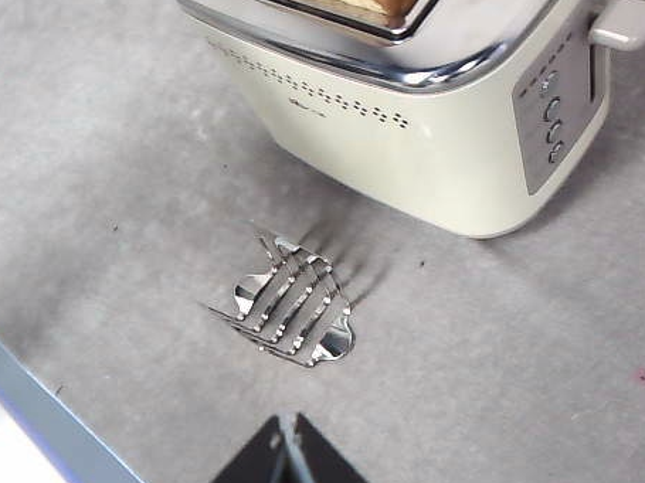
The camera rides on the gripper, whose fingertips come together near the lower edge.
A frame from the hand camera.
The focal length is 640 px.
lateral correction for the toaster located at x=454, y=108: right
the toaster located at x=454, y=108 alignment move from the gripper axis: right by 8 centimeters, up by 5 centimeters
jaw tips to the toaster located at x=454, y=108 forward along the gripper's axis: 22 centimeters
